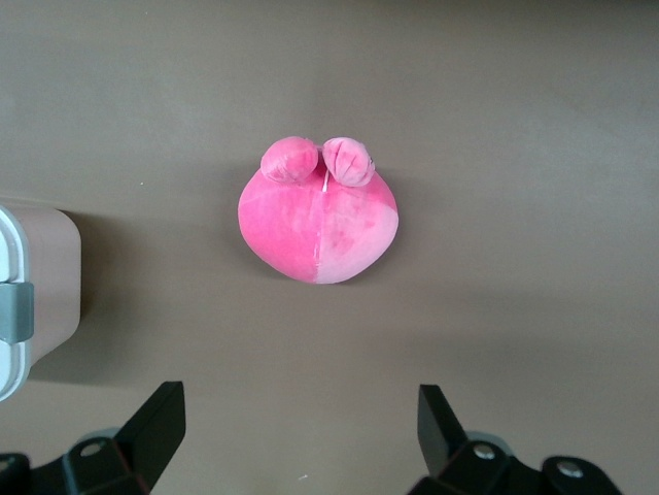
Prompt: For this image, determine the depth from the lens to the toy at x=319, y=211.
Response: About 41.2 cm.

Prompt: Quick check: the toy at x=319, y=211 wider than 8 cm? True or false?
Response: True.

